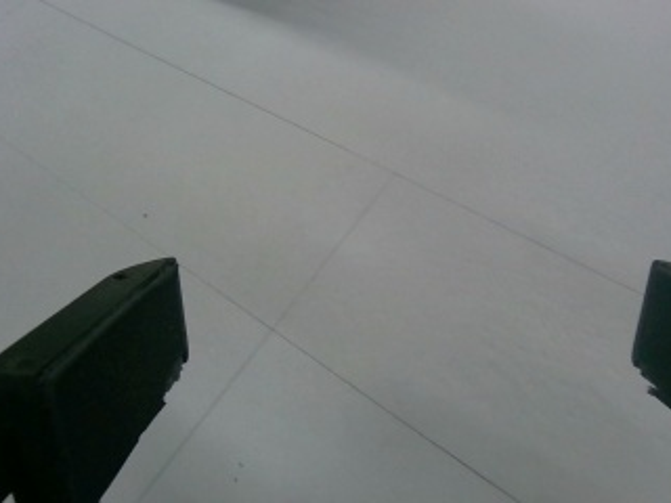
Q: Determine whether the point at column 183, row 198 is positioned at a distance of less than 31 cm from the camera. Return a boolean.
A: True
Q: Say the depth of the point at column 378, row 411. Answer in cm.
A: It's about 17.0 cm away.
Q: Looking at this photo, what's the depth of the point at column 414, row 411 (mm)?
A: The depth is 168 mm.
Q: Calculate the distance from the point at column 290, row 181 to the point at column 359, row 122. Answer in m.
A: Around 0.049 m.
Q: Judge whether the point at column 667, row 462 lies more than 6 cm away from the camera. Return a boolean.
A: True
